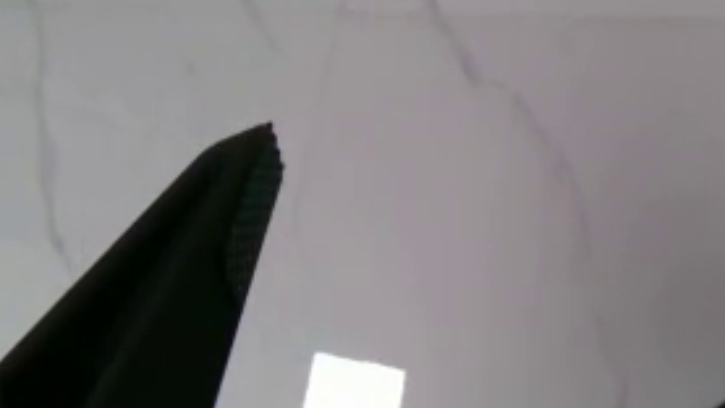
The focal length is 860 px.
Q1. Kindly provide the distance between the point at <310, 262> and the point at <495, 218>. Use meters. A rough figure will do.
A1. 0.28 m

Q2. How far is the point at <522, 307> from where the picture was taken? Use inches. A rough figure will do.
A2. 42 in

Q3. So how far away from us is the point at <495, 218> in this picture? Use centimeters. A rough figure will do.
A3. 110 cm

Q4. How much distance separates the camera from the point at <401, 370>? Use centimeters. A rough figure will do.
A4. 113 cm

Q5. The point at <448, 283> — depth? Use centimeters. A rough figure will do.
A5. 111 cm

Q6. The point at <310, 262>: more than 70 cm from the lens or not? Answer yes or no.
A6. Yes

